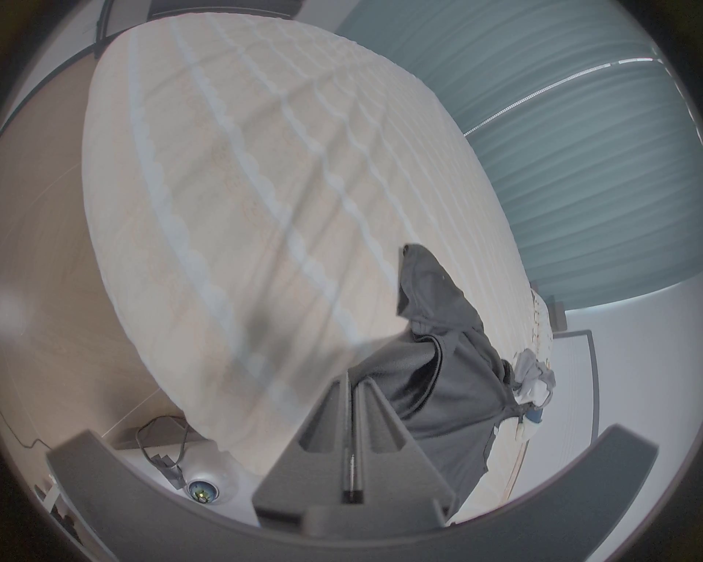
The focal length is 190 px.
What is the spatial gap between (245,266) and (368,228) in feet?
0.410

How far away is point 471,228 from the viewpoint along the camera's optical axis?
39.8 cm

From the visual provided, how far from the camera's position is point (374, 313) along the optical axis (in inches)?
6.94

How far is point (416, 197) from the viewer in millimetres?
267

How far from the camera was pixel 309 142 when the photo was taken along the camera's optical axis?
0.563 ft

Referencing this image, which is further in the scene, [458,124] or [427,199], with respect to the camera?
[458,124]

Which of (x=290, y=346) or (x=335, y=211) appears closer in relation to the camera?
(x=290, y=346)

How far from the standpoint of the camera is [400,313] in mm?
193

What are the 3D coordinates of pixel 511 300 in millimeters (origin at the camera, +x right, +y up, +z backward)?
(576, -69, -552)

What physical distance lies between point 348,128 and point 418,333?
0.270 m

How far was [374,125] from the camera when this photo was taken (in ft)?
0.814

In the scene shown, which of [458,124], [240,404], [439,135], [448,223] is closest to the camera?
[240,404]

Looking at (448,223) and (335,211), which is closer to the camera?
(335,211)

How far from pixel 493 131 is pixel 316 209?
1.621 m

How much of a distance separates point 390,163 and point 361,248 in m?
0.161

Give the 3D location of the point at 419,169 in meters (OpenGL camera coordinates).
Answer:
(0.124, 0.201, -0.300)

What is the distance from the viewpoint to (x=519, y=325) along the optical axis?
1.952 ft

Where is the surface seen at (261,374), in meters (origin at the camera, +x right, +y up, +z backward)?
(-0.059, -0.063, -0.112)

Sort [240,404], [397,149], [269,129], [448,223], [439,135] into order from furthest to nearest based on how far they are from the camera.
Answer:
[439,135] > [448,223] > [397,149] > [269,129] > [240,404]

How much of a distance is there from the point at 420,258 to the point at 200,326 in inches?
8.42

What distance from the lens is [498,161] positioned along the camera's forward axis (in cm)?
101.6

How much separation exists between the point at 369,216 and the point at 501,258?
620 mm

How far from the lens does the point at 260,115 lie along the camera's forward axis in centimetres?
14.1
